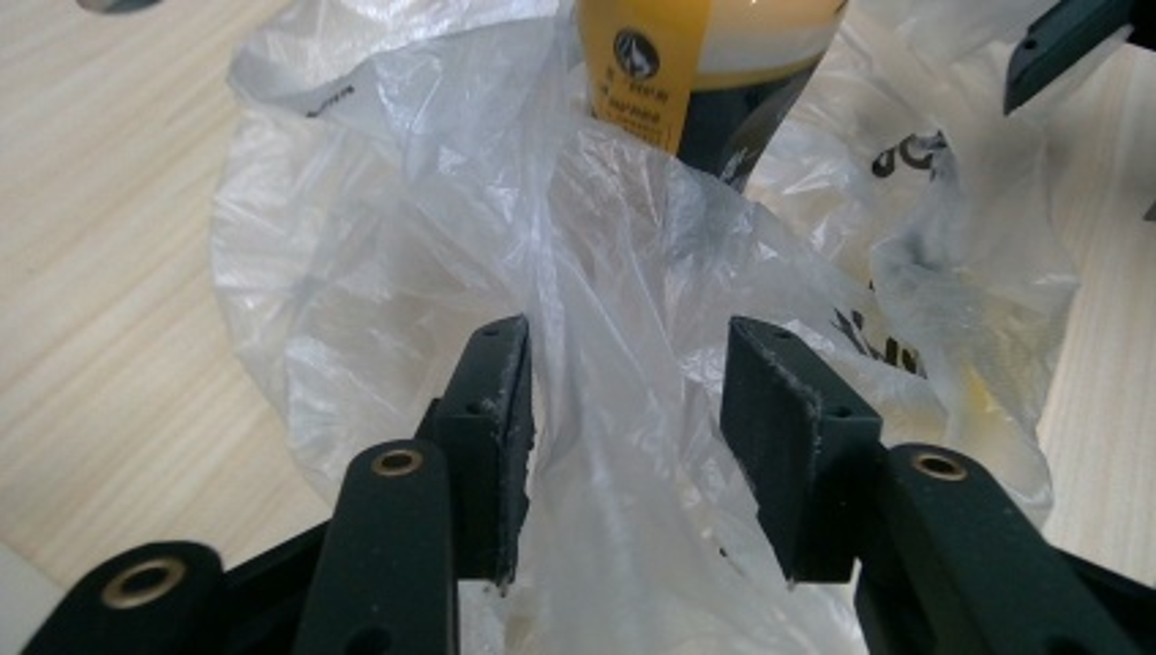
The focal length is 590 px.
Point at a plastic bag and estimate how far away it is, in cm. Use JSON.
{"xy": [925, 249], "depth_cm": 22.0}
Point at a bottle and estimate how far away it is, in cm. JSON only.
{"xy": [699, 64], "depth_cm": 11.6}
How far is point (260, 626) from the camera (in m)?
0.060
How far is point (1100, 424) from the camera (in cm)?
21.2
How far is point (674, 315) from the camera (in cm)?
13.8
